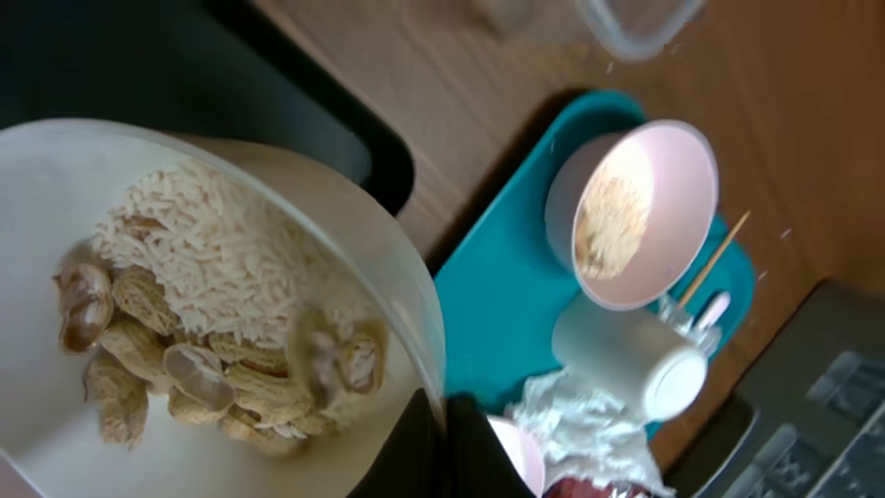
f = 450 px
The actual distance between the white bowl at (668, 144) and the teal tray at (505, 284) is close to 136 millimetres.
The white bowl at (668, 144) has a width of 116 millimetres.
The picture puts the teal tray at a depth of 313 millimetres.
